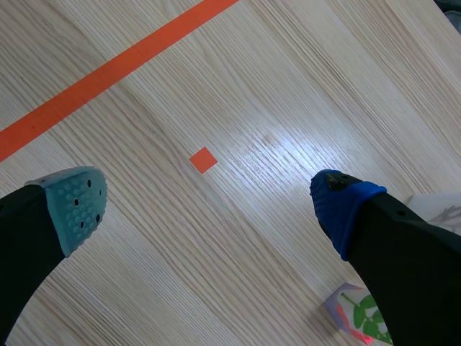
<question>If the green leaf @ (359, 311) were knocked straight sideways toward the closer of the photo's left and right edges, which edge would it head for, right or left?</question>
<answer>right</answer>
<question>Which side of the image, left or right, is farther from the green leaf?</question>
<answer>left</answer>
